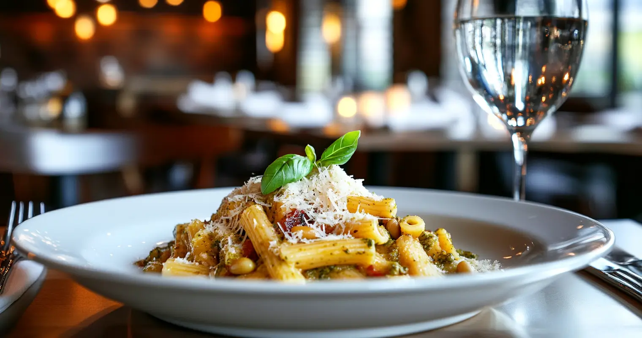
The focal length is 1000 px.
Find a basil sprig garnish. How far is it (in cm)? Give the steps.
Location: (306, 164)
Edges: (260, 183), (359, 135)
Apparent size = √((359 - 260)² + (183 - 135)²) = 110 px
True size ≈ 5.6 cm
Distance from the camera = focal length × true size / apparent size = 1000 × 5.6 / 110 = 50.9 cm
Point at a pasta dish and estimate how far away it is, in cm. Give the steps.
Location: (310, 232)
Edges: (135, 263), (497, 265)
Apparent size = √((497 - 135)² + (265 - 263)²) = 362 px
True size ≈ 17.9 cm
Distance from the camera = focal length × true size / apparent size = 1000 × 17.9 / 362 = 49.4 cm
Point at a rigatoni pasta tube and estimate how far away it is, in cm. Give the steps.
Location: (329, 253)
Edges: (280, 256), (374, 250)
Apparent size = √((374 - 280)² + (256 - 250)²) = 94 px
True size ≈ 4.3 cm
Distance from the camera = focal length × true size / apparent size = 1000 × 4.3 / 94 = 45.7 cm
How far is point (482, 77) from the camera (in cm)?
56.0
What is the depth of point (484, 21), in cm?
55.8
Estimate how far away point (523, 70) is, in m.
0.551
